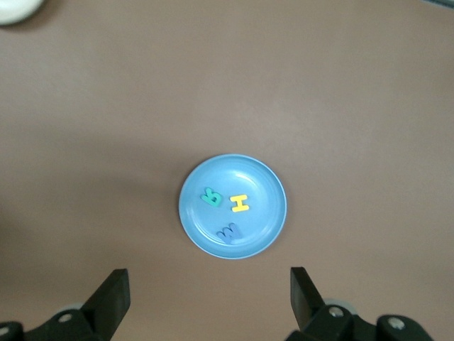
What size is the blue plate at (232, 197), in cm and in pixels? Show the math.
Actual span: about 19.7 cm
Edges: (179, 206), (286, 206)
Apparent span = 286 - 179 = 107 px
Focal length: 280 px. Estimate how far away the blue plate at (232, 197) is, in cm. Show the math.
Distance from the camera = focal length * actual span / apparent span = 280 * 19.7 / 107 = 51.6 cm
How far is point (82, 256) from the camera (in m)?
0.54
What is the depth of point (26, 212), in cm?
52.8
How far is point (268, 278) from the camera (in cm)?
54.5
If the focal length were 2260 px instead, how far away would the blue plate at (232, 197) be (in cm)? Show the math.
Distance from the camera = focal length * actual span / apparent span = 2260 * 19.7 / 107 = 416.1 cm
